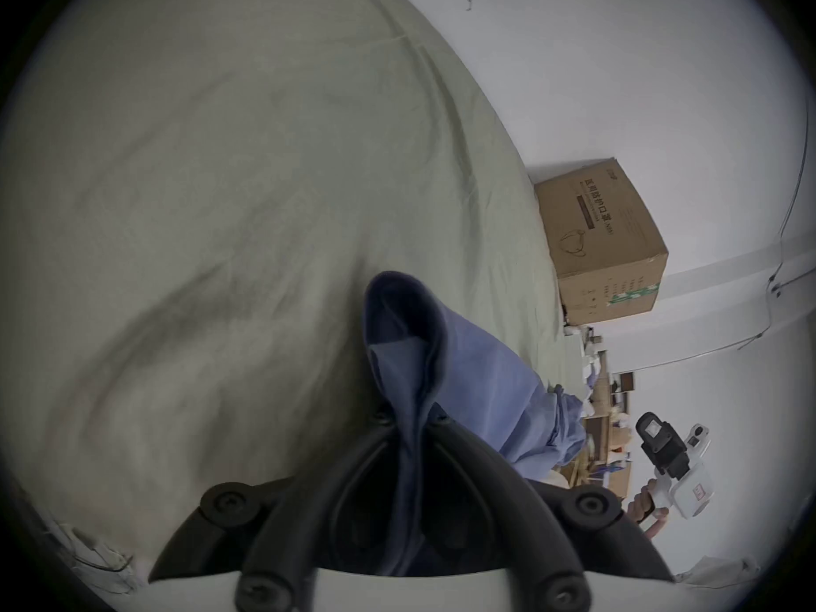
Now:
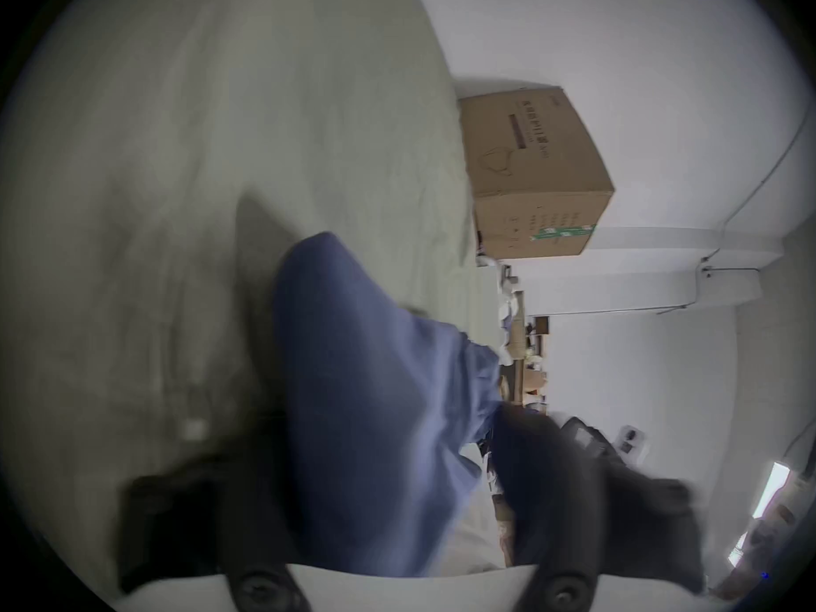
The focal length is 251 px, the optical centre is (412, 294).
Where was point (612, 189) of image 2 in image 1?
[667, 252]
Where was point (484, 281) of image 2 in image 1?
[570, 348]
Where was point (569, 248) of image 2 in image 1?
[641, 306]
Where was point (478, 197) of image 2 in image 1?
[561, 277]
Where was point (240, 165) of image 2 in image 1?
[500, 331]
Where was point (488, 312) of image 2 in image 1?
[574, 374]
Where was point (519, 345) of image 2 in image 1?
[604, 403]
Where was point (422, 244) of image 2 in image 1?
[535, 336]
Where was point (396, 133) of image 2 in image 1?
[521, 280]
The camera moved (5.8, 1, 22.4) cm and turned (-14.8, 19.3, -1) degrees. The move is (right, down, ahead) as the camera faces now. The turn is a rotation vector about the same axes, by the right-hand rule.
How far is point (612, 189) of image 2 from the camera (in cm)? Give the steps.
Same point in image 1: (667, 252)
Lens distortion: too large to triangulate
Depth: about 58.2 cm
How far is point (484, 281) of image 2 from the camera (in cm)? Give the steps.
Same point in image 1: (570, 348)
Lens distortion: too large to triangulate
Depth: about 70.6 cm
